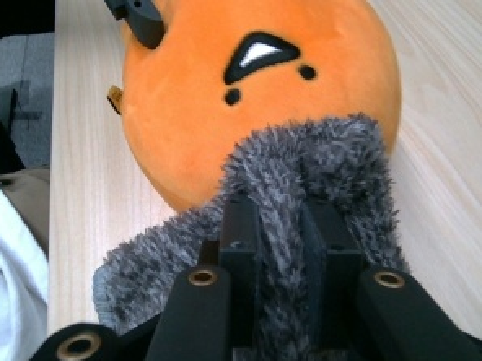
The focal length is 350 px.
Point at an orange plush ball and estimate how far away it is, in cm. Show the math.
Position in the image: (258, 64)
Opposite edges: (122, 119), (390, 42)
Size in pixels = √((390 − 122)² + (119 − 42)²) = 279 px
Physical size ≈ 11.5 cm
Distance from the camera = focal length × physical size ÷ size in pixels = 350 × 11.5 ÷ 279 = 14.4 cm
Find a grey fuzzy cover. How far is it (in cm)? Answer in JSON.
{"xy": [319, 158], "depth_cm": 8.9}
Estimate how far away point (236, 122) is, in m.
0.131
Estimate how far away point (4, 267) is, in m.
0.260
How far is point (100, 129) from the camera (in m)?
0.240
